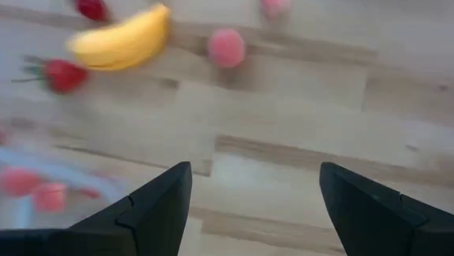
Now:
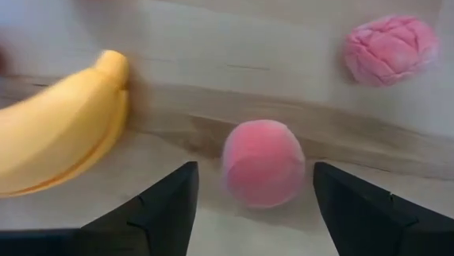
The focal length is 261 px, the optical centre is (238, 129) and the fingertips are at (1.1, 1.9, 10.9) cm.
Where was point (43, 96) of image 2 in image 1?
[132, 22]
